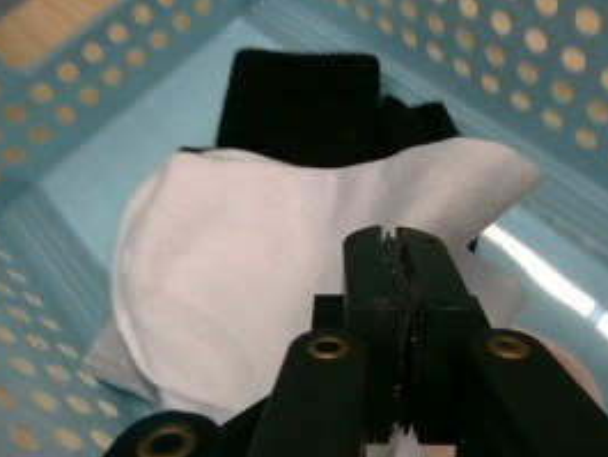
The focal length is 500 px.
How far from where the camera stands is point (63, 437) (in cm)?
14.5

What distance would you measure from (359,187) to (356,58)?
8.2cm

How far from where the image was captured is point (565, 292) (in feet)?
0.589

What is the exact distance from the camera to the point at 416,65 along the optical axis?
23.2 cm

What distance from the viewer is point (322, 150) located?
208mm

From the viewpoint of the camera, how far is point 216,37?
278 millimetres

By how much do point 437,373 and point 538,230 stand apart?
0.139 meters

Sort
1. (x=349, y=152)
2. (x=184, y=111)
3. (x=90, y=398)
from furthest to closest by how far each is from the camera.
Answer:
(x=184, y=111) > (x=349, y=152) > (x=90, y=398)

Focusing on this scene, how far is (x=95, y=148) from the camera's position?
0.265m

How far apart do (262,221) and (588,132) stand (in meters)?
0.125

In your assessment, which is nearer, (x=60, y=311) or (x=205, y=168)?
(x=205, y=168)

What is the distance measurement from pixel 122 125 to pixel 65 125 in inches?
1.04

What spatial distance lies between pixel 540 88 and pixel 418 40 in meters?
0.061

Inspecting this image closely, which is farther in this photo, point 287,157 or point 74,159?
point 74,159

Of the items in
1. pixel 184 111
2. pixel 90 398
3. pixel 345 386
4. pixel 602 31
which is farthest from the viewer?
pixel 184 111

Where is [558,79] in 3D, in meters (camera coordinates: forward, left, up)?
(0.172, -0.092, 0.054)

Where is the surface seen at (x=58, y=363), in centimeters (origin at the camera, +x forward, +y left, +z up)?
(18.0, 8.5, -4.7)

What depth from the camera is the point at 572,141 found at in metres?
0.187

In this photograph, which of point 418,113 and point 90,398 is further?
point 418,113

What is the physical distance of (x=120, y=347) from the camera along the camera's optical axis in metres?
0.194

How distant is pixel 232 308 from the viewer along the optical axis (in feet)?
0.558

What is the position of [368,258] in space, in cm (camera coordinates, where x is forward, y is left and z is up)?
(9.5, -1.3, -0.6)

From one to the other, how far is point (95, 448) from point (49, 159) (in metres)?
0.160
